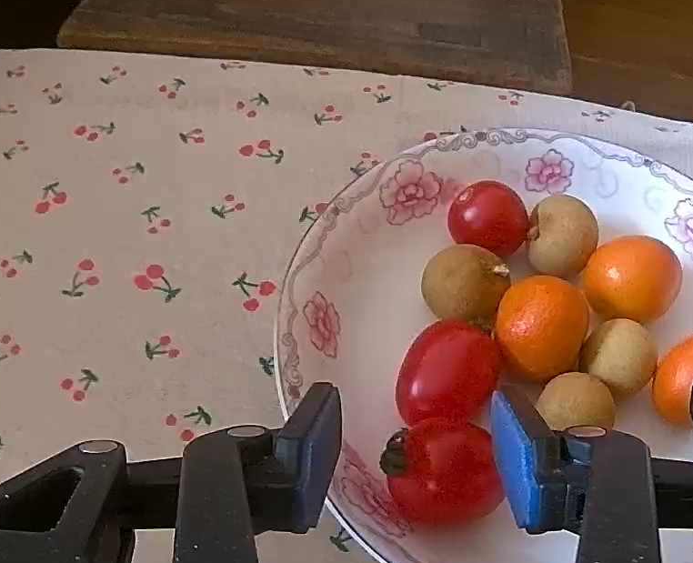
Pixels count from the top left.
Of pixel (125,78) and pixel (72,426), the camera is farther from pixel (125,78).
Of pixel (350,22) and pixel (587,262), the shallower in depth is pixel (587,262).
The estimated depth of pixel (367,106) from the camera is 30.6 centimetres.
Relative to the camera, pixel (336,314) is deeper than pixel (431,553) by 4.9 centimetres.
